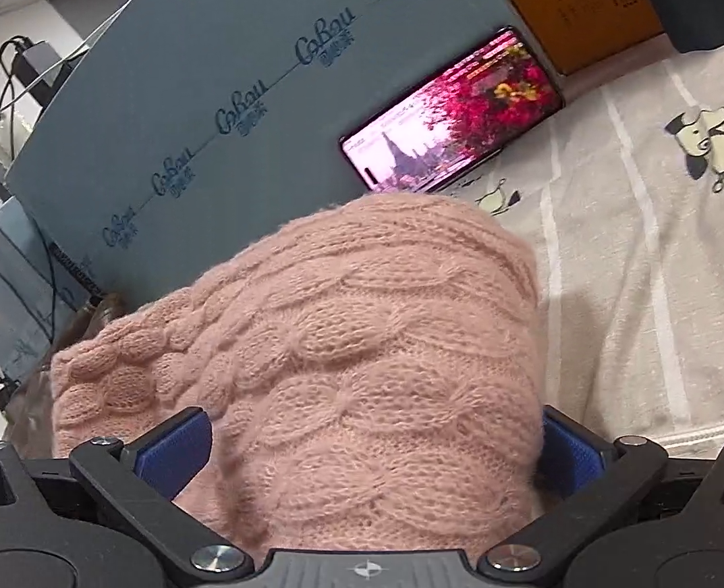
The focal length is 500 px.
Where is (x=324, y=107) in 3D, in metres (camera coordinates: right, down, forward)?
(-0.029, -0.140, 0.361)

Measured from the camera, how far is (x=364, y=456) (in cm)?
10.0

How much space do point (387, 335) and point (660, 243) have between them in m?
0.103

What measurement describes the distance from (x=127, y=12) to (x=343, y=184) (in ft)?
0.765

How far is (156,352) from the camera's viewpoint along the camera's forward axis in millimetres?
170

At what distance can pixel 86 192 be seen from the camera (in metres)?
0.420

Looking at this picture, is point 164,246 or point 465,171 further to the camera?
point 164,246

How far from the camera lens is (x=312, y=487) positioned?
0.100 metres

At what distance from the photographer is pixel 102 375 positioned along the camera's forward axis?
169 mm

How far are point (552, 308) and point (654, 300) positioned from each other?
3.8 cm

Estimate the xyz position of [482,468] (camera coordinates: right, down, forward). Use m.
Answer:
(0.024, 0.035, 0.096)

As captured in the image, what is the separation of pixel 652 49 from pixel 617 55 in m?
0.035

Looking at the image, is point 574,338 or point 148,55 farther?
point 148,55

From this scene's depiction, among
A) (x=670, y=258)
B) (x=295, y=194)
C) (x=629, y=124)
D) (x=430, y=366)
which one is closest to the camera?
(x=430, y=366)

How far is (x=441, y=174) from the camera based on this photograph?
0.352 m

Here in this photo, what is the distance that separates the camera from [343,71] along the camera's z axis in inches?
13.57

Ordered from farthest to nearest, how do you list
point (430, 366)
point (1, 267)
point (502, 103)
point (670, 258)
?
point (1, 267), point (502, 103), point (670, 258), point (430, 366)

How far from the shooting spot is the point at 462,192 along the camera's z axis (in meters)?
0.324

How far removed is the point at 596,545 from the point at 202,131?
1.307ft

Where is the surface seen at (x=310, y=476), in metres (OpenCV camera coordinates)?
(-0.011, 0.039, 0.102)

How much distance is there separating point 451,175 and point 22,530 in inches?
13.37

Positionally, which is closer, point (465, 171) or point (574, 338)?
point (574, 338)

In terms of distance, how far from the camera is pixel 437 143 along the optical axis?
347 mm
